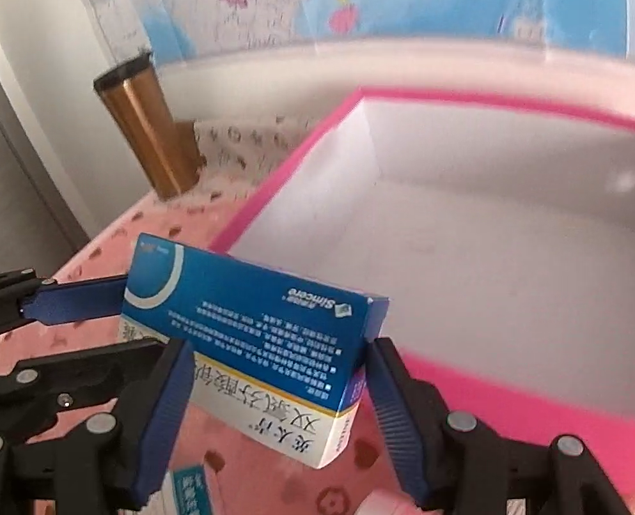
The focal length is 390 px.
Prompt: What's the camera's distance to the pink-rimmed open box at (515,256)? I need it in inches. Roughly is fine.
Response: Approximately 12 in.

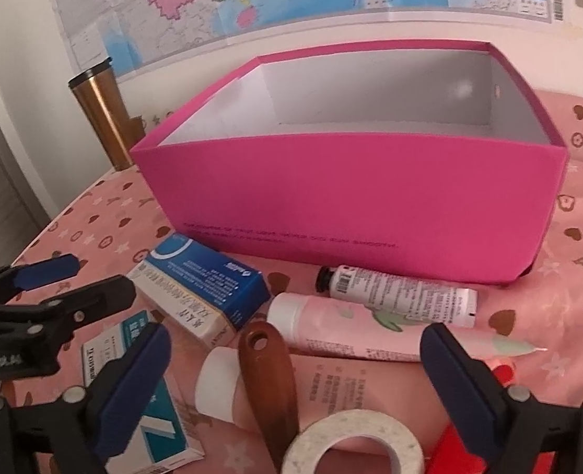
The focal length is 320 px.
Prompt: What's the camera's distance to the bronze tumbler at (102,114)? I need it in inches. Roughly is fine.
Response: Approximately 18 in.

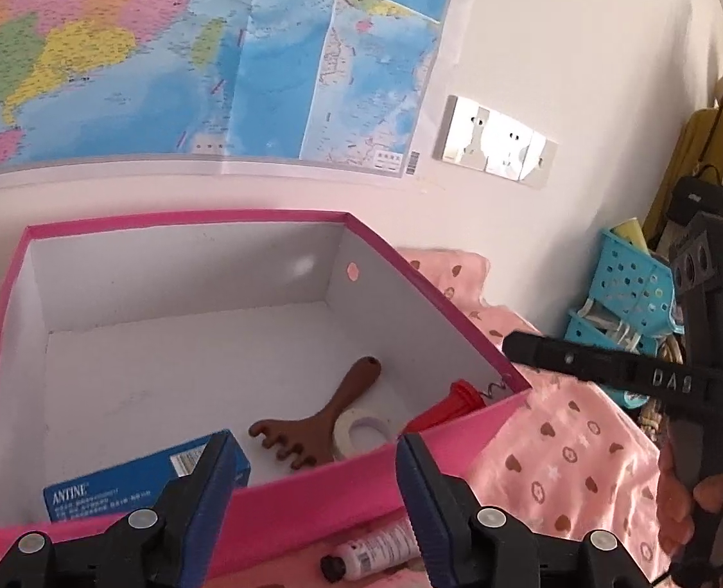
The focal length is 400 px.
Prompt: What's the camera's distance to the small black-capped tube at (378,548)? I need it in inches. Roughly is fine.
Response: Approximately 8 in.

